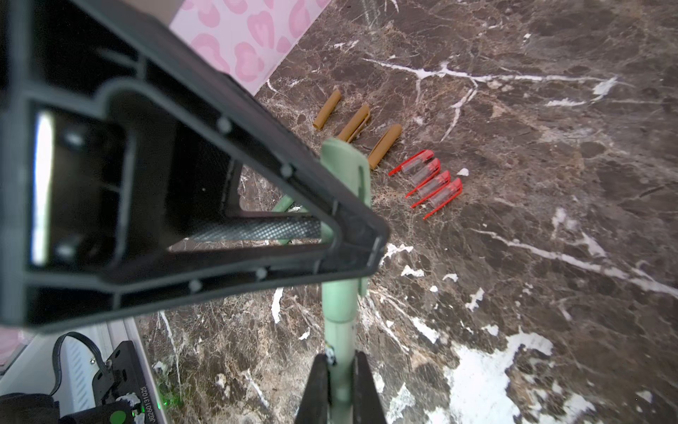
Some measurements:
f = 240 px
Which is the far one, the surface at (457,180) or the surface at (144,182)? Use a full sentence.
Depth comparison of the surface at (457,180) and the surface at (144,182): the farther is the surface at (457,180).
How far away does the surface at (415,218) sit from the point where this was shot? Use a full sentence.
The distance from the camera to the surface at (415,218) is 0.251 meters.
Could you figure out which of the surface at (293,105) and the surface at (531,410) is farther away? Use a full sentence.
Between the surface at (293,105) and the surface at (531,410), the more distant from the lens is the surface at (293,105).
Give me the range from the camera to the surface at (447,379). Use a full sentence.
The surface at (447,379) has a depth from the camera of 0.196 meters.
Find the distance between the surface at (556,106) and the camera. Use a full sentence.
The surface at (556,106) lies at roughly 0.235 meters from the camera.
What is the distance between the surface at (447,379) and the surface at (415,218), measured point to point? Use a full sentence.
The distance separating the surface at (447,379) and the surface at (415,218) is roughly 0.134 meters.
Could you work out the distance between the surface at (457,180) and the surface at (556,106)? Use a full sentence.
As the crow flies, the surface at (457,180) to the surface at (556,106) is 0.118 meters.
